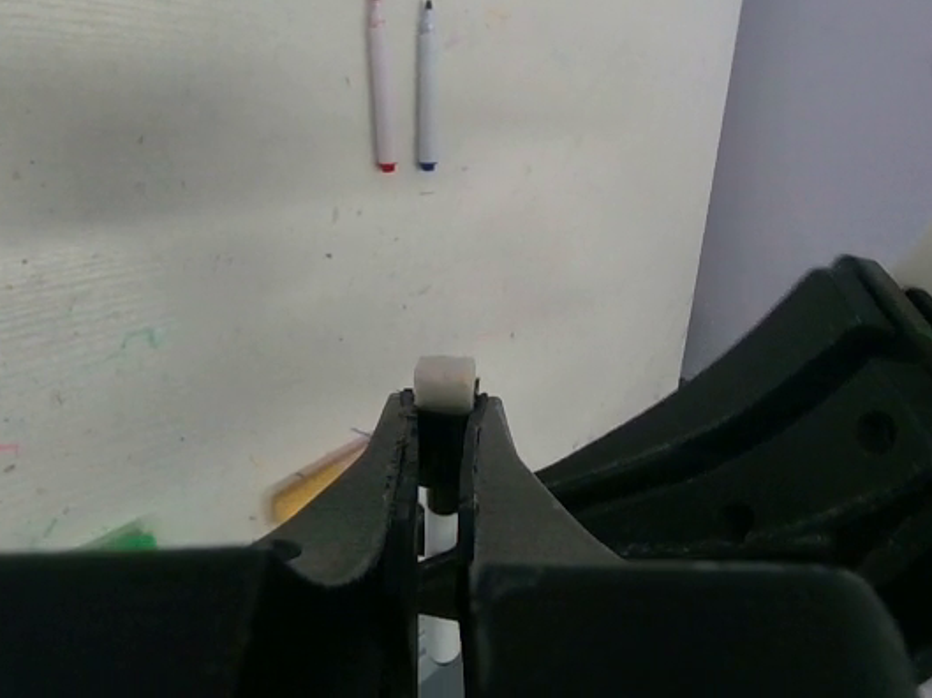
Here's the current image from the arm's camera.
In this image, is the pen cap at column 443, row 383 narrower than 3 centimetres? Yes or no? Yes.
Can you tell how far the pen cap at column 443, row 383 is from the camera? 13.4 centimetres.
